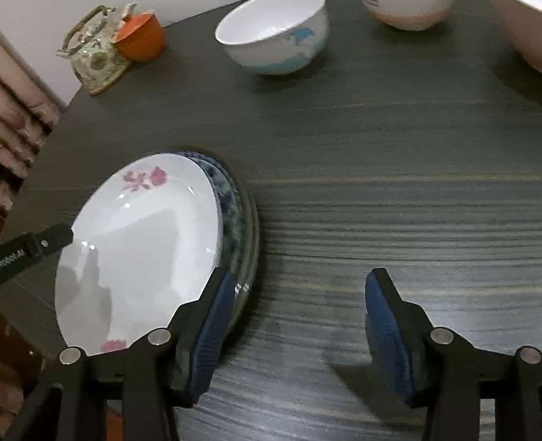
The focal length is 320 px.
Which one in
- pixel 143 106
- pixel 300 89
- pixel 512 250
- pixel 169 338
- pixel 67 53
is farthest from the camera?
pixel 67 53

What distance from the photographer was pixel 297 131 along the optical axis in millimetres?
254

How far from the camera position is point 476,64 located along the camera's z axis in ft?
0.704

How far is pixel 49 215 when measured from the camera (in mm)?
363

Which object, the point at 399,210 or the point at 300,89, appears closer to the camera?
the point at 399,210

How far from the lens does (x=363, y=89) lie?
0.248m

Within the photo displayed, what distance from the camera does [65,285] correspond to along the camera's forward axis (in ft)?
0.741

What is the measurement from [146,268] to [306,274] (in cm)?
12.6

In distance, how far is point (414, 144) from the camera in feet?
0.675

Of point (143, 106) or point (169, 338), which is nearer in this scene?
point (169, 338)

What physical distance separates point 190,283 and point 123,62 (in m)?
0.460

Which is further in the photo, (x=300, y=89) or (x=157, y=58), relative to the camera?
(x=157, y=58)

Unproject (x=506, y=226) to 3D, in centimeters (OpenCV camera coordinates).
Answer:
(14.0, 0.7, 15.3)

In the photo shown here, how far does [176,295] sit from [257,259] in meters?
0.070

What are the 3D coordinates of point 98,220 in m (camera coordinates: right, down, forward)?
(-0.157, 0.003, 0.258)

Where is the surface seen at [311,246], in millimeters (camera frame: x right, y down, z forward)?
(26, 17, 203)

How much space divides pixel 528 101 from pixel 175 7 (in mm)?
590

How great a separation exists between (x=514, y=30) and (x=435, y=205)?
0.163 meters

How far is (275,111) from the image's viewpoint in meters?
0.275

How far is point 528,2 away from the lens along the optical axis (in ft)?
0.569

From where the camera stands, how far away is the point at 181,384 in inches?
2.72

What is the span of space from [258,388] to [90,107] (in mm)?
529

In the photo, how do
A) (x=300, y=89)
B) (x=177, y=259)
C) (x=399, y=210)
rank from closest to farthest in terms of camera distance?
(x=399, y=210) → (x=177, y=259) → (x=300, y=89)
